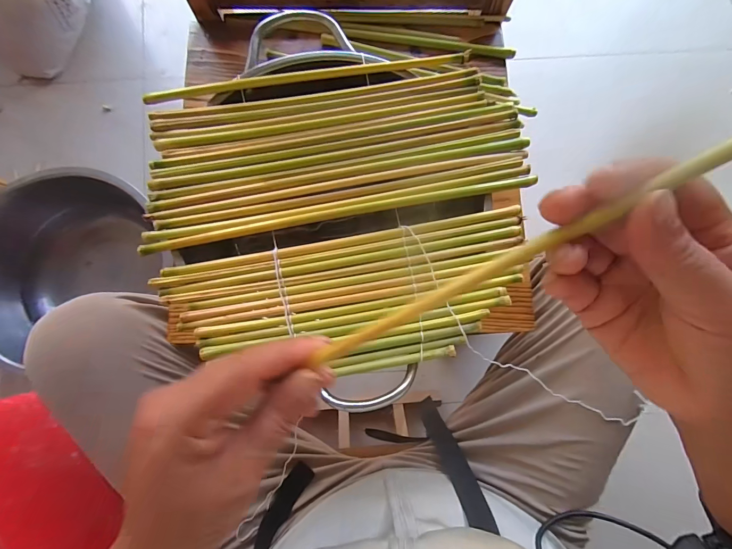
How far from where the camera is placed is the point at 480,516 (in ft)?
0.984

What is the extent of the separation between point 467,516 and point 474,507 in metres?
0.010

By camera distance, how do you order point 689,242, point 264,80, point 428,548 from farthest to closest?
point 264,80 > point 428,548 > point 689,242

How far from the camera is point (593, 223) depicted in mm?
140

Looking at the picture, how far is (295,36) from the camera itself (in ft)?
1.291

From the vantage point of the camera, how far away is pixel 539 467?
1.108 ft

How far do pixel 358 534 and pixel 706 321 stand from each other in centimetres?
29.9

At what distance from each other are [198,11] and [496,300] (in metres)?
0.446

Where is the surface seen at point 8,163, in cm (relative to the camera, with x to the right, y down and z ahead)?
(-93.1, -28.9, 89.6)

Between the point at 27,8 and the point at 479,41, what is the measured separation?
3.037 ft

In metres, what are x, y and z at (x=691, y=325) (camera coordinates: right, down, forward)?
(0.132, 0.021, 0.139)

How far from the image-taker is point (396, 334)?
266 millimetres

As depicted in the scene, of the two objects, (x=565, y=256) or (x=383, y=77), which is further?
(x=383, y=77)

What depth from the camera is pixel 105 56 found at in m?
0.875

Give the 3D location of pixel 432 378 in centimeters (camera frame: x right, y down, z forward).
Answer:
(15.0, 23.4, 77.2)

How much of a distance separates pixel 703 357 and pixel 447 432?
0.292 metres

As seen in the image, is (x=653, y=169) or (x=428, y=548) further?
(x=428, y=548)

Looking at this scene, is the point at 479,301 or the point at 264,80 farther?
the point at 264,80

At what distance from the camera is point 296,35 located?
0.393 meters

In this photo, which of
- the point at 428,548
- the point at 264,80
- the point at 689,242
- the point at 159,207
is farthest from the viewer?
the point at 264,80

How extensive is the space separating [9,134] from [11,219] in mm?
415

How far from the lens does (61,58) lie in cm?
78.5

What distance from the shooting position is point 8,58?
78.8 cm
